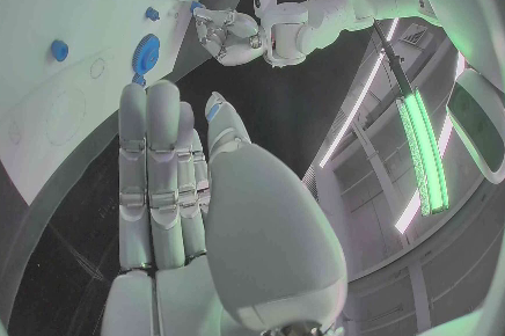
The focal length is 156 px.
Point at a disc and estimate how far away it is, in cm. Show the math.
Position in the image: (146, 55)
Opposite edges: (137, 74), (155, 36)
Span in the image = √((155 − 137)² + (74 − 36)²) = 42 px
Actual span ≈ 6.0 cm
Depth = focal length × actual span / span in the image = 156 × 6.0 / 42 = 22.3 cm
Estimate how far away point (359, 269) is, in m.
1.727
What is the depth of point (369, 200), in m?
1.984
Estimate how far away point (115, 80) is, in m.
0.186
